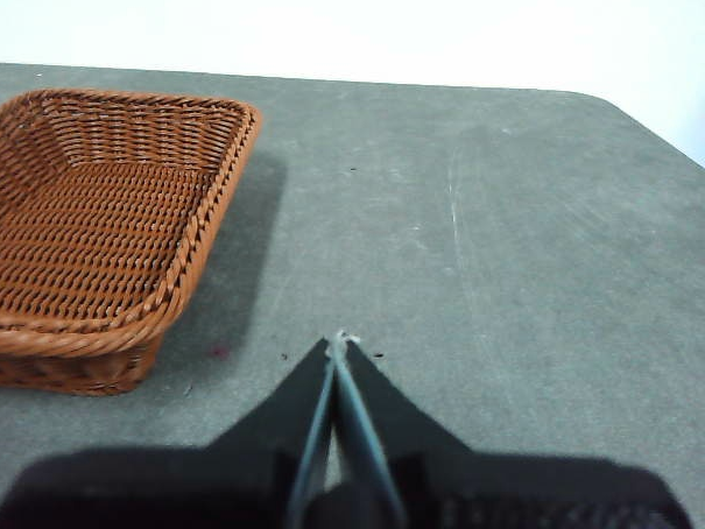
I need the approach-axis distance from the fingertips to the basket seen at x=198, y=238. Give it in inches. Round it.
Along the tool axis, the basket seen at x=198, y=238 sits beyond the tool tip by 5 in.

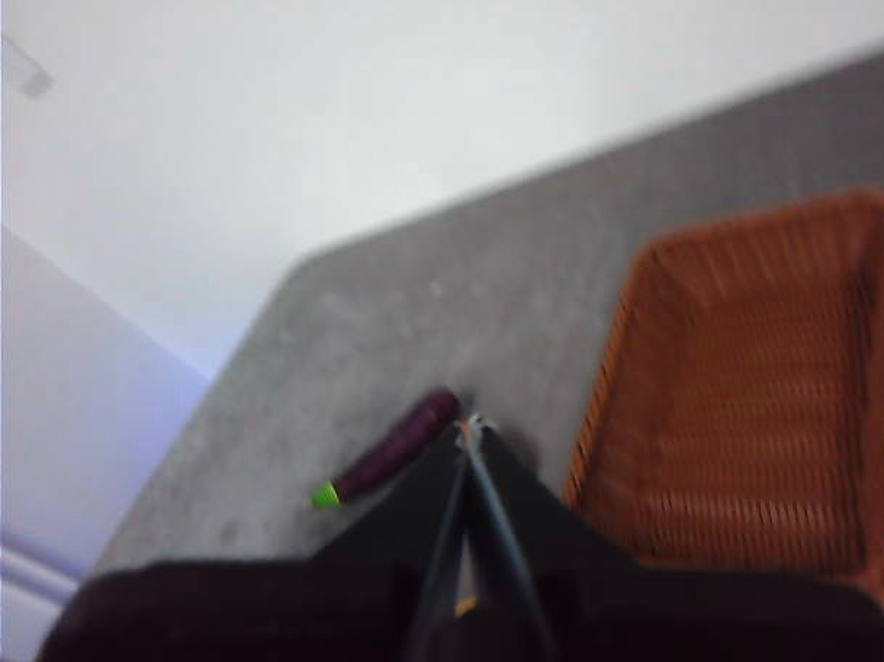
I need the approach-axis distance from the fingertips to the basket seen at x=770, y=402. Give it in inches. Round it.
Along the tool axis, the basket seen at x=770, y=402 sits beyond the tool tip by 10 in.

